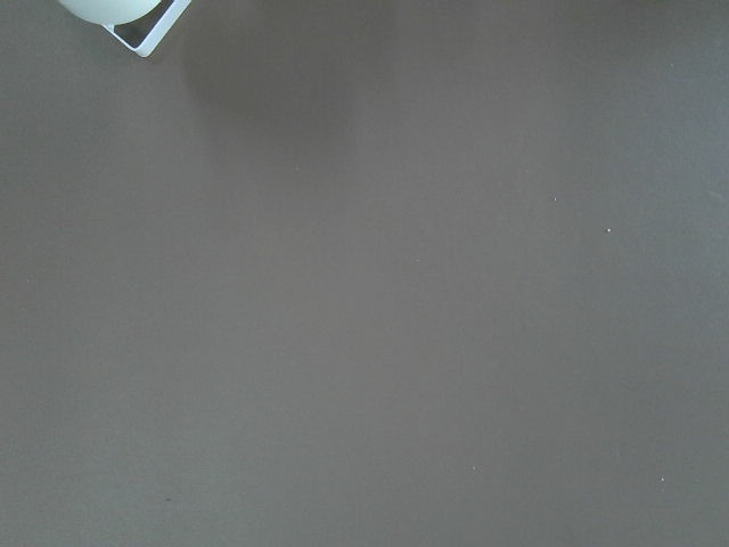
Q1. Looking at this photo, what's the depth of the point at <3, 512>?
A1. 39.3 cm

Q2. Looking at this photo, what's the depth of the point at <604, 319>?
A2. 36.4 cm

Q3. Looking at this photo, what's the depth of the point at <390, 433>?
A3. 37.7 cm

